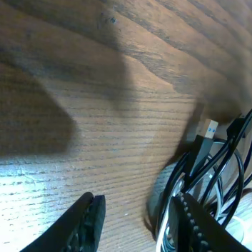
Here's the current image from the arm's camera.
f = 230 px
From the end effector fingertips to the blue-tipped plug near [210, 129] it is 0.089 m.
